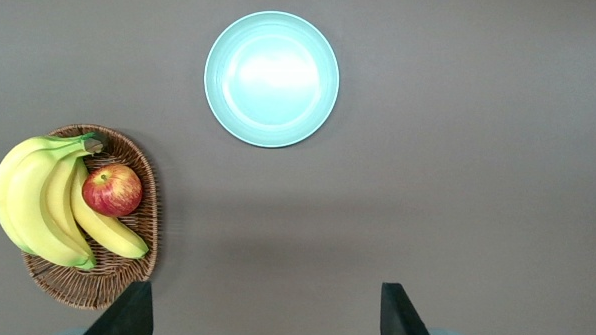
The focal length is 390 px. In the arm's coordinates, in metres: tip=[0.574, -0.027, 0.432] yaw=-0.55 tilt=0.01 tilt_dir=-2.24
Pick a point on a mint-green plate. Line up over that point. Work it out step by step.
Mint-green plate: at (272, 79)
Going straight down, the gripper lands at: (286, 158)
Error right in the image ≈ -0.018 m
Error up in the image ≈ 0.120 m
Image right, in the arm's axes = (cos(yaw), sin(yaw)) = (cos(-0.55), sin(-0.55)) = (0.853, -0.523)
Image up, in the arm's axes = (-sin(yaw), cos(yaw)) = (0.523, 0.853)
Move = error right × image right + error up × image up = -0.018 × (0.853, -0.523) + 0.120 × (0.523, 0.853) = (0.047, 0.112) m
Target = tip + move = (0.574, -0.027) + (0.047, 0.112) = (0.621, 0.085) m
Length of the move = √(0.047² + 0.112²) = 0.121 m
Lined up before the move (within 0.02 m)? 0.121 ≥ 0.02, so no
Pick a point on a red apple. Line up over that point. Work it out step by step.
Red apple: at (112, 189)
Going straight down, the gripper lands at: (286, 158)
Error right in the image ≈ -0.236 m
Error up in the image ≈ -0.030 m
Image right, in the arm's axes = (cos(yaw), sin(yaw)) = (cos(-0.55), sin(-0.55)) = (0.853, -0.523)
Image up, in the arm's axes = (-sin(yaw), cos(yaw)) = (0.523, 0.853)
Move = error right × image right + error up × image up = -0.236 × (0.853, -0.523) + (-0.030) × (0.523, 0.853) = (-0.217, 0.098) m
Target = tip + move = (0.574, -0.027) + (-0.217, 0.098) = (0.357, 0.071) m
Length of the move = √((-0.217)² + 0.098²) = 0.238 m
Lined up before the move (within 0.02 m)? 0.238 ≥ 0.02, so no
